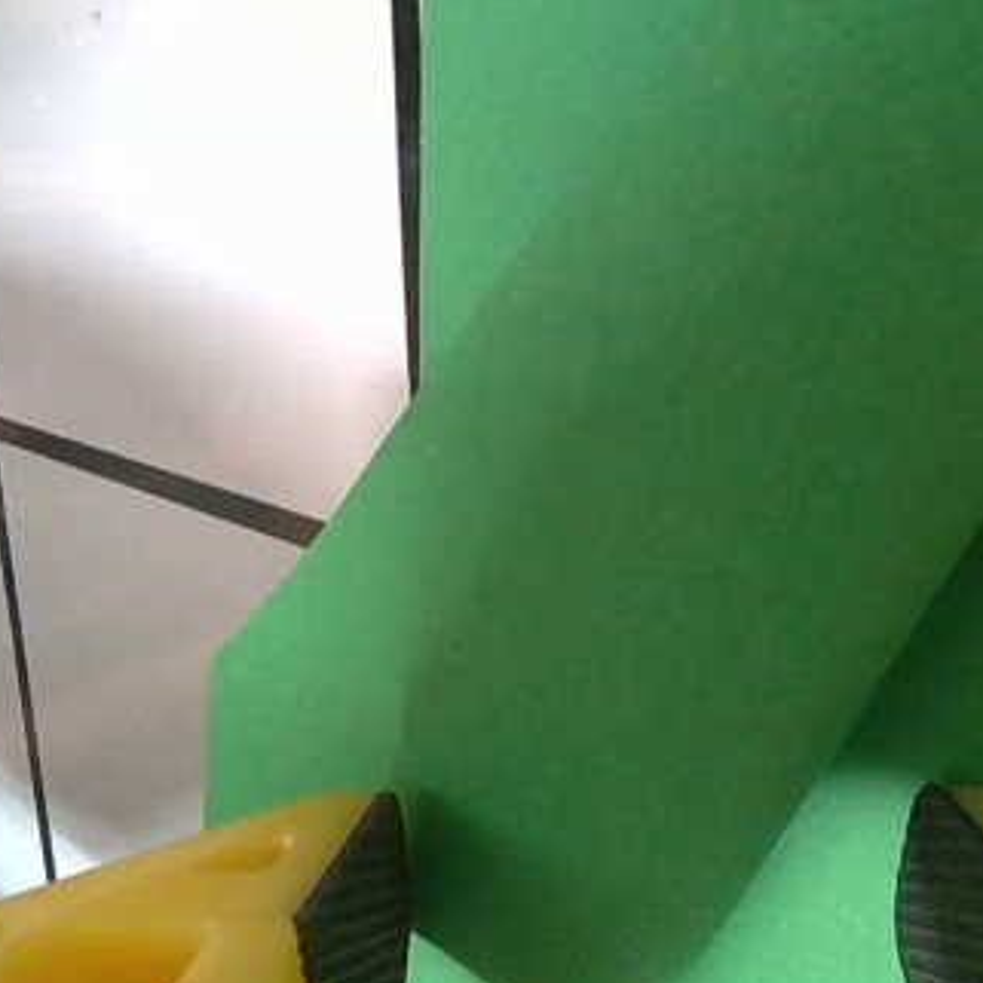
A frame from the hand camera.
Input: The green paper located at (662, 512) closer than 1.8 inches to the fingertips? Return a boolean.
Output: true
